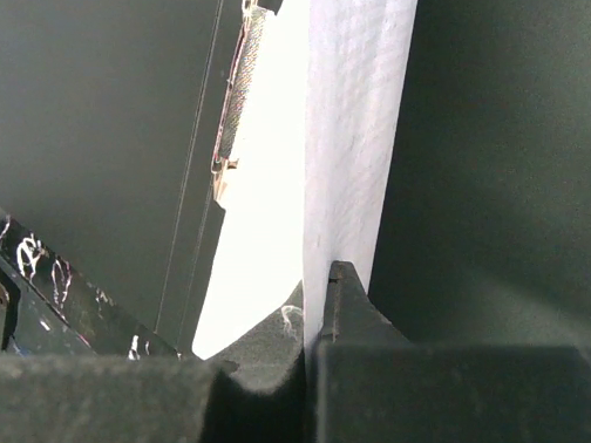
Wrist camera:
the point at x=517, y=271 camera distance: 19.1 centimeters
Euclidean the point at x=42, y=5–the point at x=14, y=129: 9.8 centimeters
camera depth of the point at x=521, y=297: 19.2 centimeters
range to the point at x=468, y=116: 19.2 centimeters
